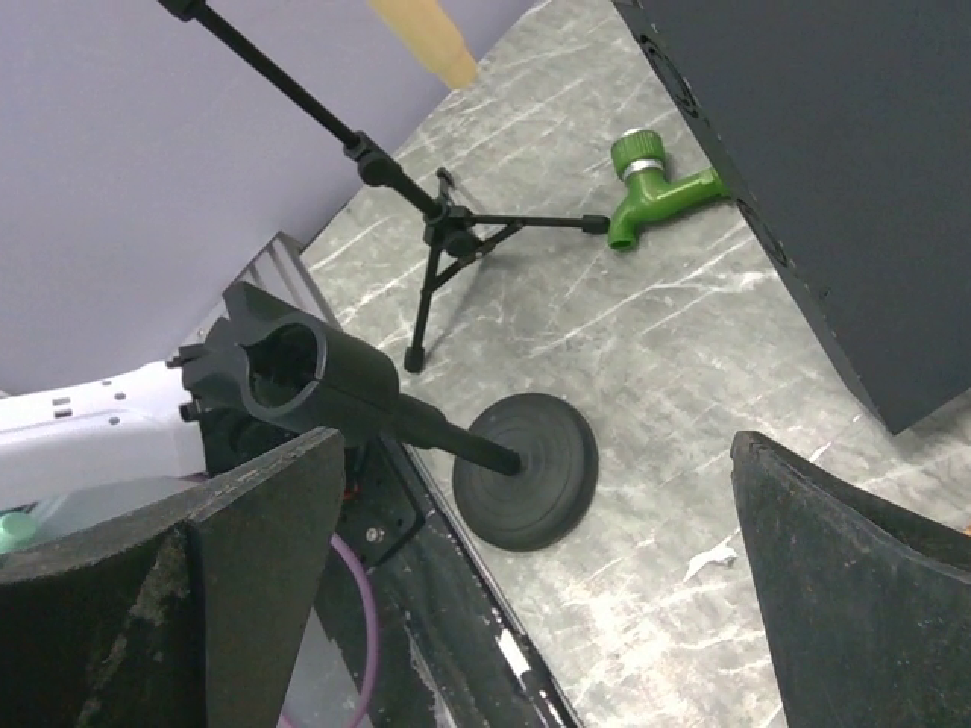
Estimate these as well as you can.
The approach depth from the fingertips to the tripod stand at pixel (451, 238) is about 305 mm.
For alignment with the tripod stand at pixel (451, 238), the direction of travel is left.
